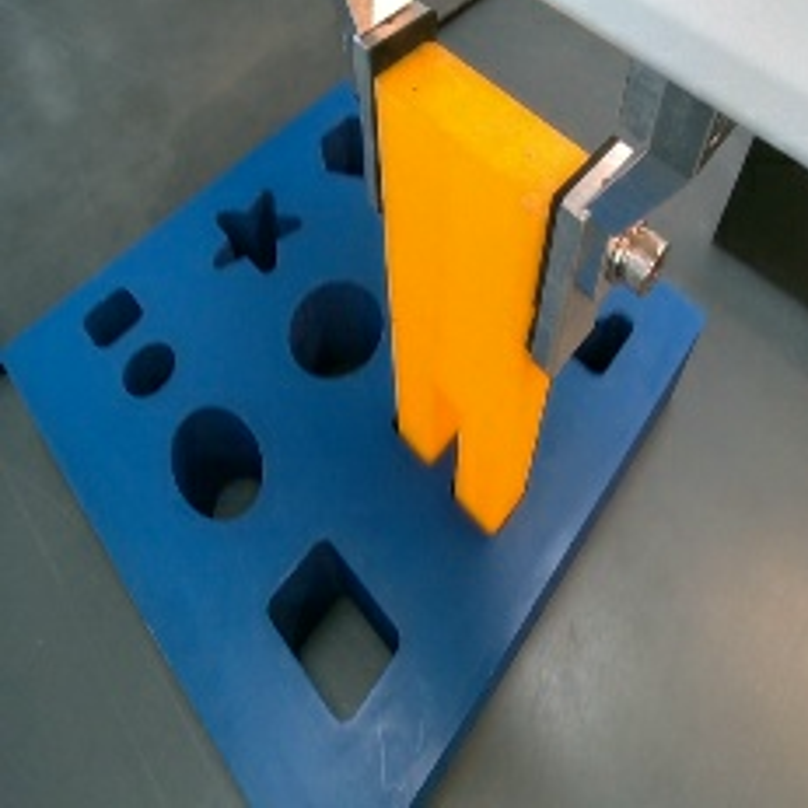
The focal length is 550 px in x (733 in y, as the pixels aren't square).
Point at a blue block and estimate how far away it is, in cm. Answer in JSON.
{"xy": [187, 369], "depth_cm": 23.8}
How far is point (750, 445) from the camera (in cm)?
27.3
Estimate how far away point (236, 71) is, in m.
0.37
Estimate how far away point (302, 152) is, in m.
0.30
